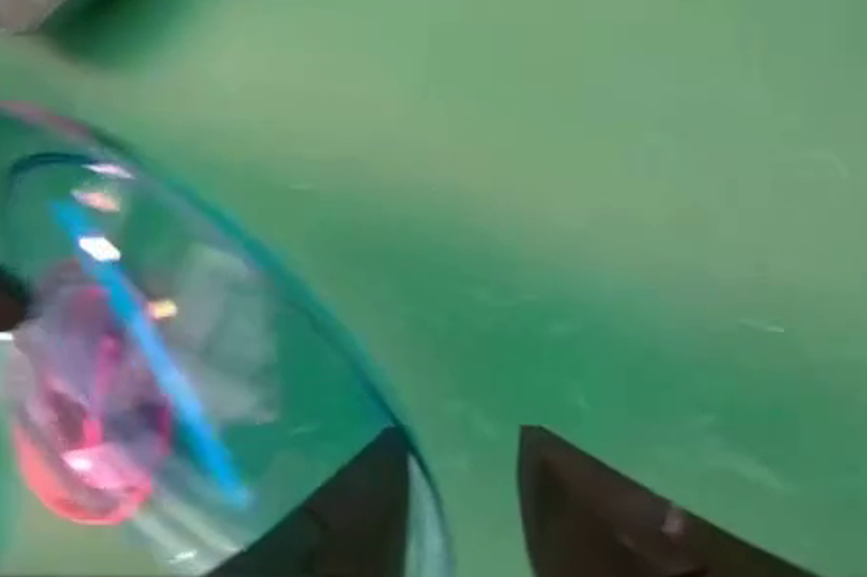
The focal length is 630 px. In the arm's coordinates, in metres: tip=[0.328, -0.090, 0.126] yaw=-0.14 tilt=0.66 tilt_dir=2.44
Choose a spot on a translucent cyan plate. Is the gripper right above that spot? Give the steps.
Translucent cyan plate: pixel (180, 384)
Going straight down, the gripper lands at: (636, 388)
Error right in the image ≈ -0.236 m
Error up in the image ≈ -0.010 m
Image right, in the arm's axes = (cos(yaw), sin(yaw)) = (cos(-0.14), sin(-0.14)) = (0.990, -0.140)
Image up, in the arm's axes = (-sin(yaw), cos(yaw)) = (0.140, 0.990)
Move = error right · image right + error up · image up = -0.236 · (0.990, -0.140) + (-0.010) · (0.140, 0.990) = (-0.235, 0.023) m
New position = tip + move = (0.328, -0.090) + (-0.235, 0.023) = (0.093, -0.067) m
Distance to move = √((-0.235)² + 0.023²) = 0.236 m
Lined up (within 0.02 m)? 0.236 ≥ 0.02, so no
